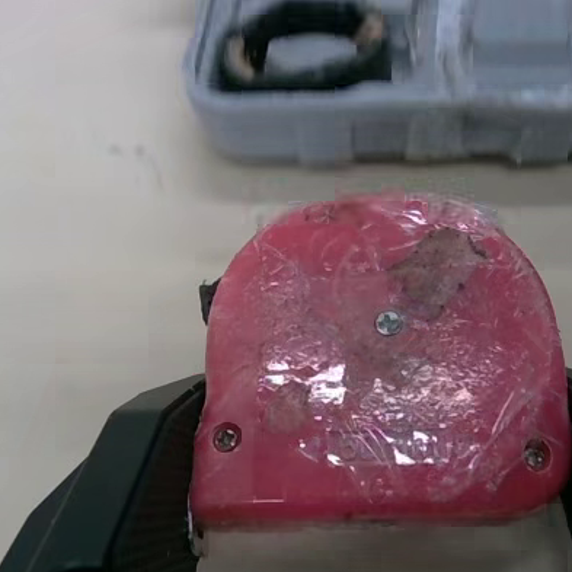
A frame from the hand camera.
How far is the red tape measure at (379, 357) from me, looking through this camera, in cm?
Roughly 8.7 centimeters from the viewpoint.
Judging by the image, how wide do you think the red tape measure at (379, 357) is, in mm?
My estimate is 55 millimeters.
